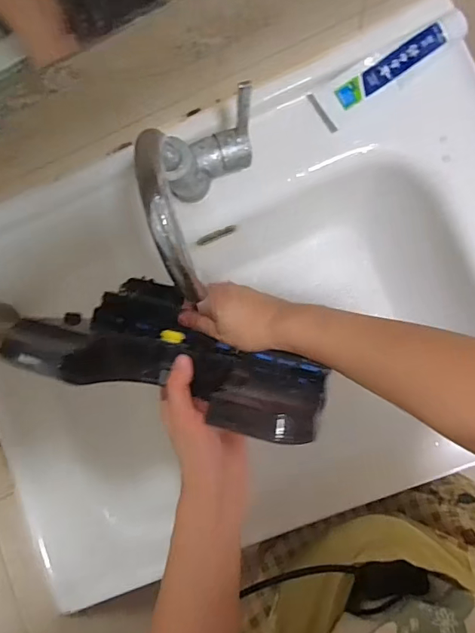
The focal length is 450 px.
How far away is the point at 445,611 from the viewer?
1.144ft

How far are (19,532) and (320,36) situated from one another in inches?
26.28

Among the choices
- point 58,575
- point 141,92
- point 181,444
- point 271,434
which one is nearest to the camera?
point 271,434

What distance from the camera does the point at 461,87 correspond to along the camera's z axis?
49.9 cm

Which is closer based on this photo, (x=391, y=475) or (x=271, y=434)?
(x=271, y=434)

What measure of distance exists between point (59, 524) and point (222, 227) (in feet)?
1.43

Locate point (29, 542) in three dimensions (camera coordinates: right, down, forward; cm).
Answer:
(-25.1, 27.3, 54.7)

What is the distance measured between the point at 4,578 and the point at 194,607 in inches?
10.81

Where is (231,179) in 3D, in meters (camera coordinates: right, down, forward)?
(-0.007, -0.167, 0.552)

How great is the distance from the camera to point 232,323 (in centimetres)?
41.1

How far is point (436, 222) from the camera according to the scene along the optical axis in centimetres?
54.5

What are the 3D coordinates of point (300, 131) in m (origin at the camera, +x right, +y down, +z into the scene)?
(0.074, -0.219, 0.536)

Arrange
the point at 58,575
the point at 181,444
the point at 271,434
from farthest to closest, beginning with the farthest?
1. the point at 58,575
2. the point at 181,444
3. the point at 271,434

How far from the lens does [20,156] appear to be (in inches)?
19.78

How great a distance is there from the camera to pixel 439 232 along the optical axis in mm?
547

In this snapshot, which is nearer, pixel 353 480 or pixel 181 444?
pixel 181 444

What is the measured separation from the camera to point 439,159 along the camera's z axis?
1.708 feet

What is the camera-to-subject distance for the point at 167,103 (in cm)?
51.7

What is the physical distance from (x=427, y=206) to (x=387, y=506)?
38.5 cm

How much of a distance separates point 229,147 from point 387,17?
0.778 ft

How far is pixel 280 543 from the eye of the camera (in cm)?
60.6

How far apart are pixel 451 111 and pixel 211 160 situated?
27.4 centimetres
